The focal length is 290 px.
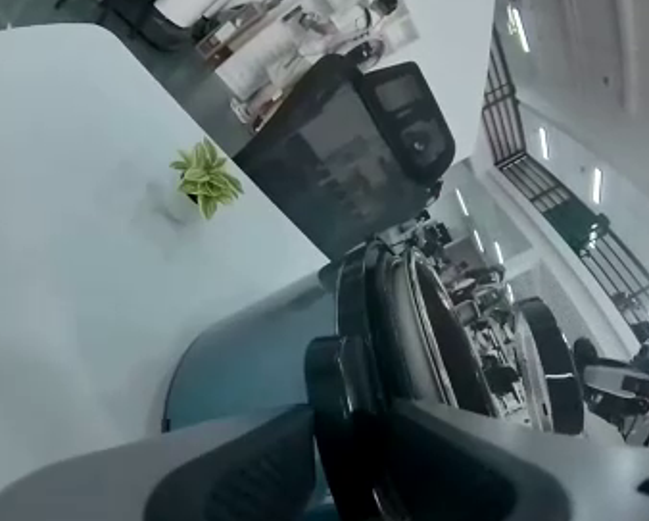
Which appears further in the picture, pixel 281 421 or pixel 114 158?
pixel 114 158

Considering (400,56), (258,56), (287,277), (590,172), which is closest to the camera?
(287,277)

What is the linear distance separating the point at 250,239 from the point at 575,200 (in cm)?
638.0

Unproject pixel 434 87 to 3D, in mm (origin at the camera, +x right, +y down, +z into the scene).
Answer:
(1336, -2150, 3135)

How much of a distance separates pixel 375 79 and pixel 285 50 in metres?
2.489

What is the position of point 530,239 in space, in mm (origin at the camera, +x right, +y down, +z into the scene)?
(3619, -372, 4415)

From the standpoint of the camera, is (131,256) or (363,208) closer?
(131,256)

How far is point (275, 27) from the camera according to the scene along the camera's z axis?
2.322 meters

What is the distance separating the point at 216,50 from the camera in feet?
7.497

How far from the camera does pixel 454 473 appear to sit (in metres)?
0.064

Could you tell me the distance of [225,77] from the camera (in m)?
2.501

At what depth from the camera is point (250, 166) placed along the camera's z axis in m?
0.713

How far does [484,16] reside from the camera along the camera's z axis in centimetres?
250.4

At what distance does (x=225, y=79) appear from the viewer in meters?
2.512

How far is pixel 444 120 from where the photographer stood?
0.724 m

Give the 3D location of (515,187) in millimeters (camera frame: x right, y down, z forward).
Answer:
(3878, -1503, 5144)

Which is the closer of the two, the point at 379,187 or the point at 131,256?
the point at 131,256

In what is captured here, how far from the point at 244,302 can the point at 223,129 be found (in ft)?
7.030

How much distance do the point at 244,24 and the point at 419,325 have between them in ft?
10.152

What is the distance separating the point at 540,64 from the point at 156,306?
274.52 inches

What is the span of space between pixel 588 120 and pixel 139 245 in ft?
23.042

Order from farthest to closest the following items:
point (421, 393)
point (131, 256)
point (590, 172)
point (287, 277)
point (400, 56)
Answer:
point (590, 172) → point (400, 56) → point (287, 277) → point (131, 256) → point (421, 393)

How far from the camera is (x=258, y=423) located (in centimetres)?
7.9
